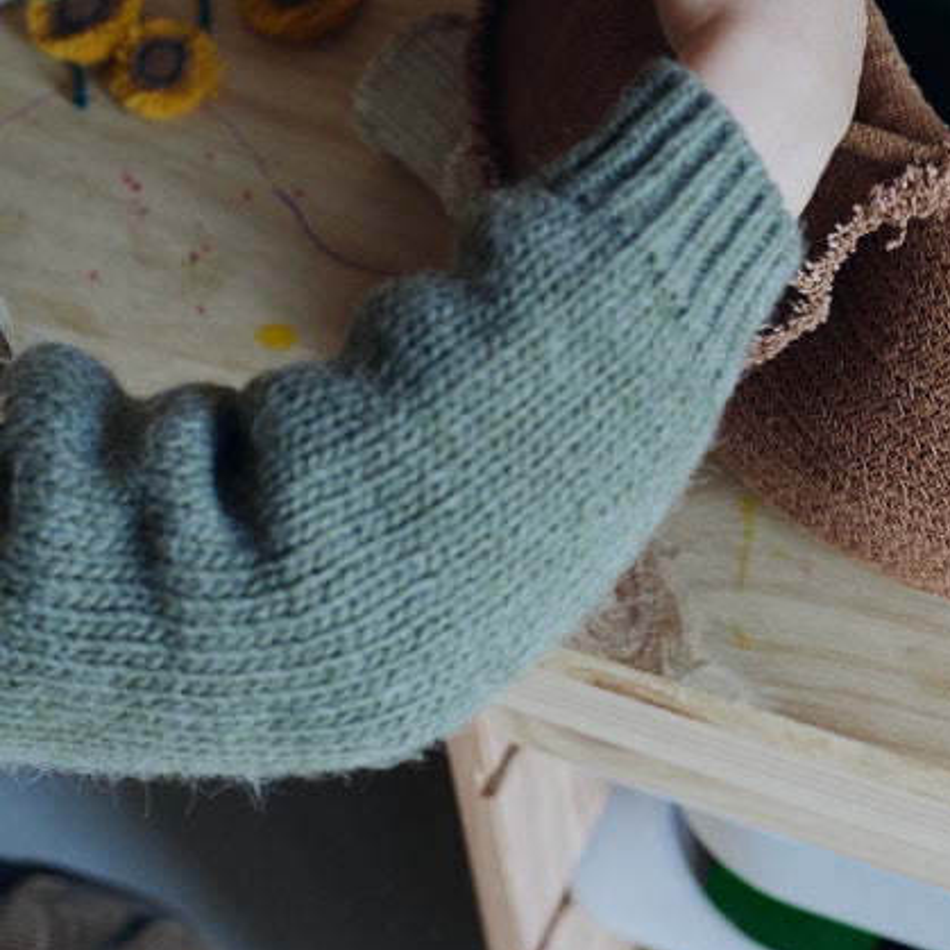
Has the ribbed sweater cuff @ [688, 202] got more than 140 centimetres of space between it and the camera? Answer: no
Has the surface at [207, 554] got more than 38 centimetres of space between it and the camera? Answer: yes
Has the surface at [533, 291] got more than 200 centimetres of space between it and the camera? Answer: no
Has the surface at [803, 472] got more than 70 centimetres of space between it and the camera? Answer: yes
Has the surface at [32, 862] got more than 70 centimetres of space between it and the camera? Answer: yes
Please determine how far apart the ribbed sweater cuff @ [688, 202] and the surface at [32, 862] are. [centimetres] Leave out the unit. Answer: 85
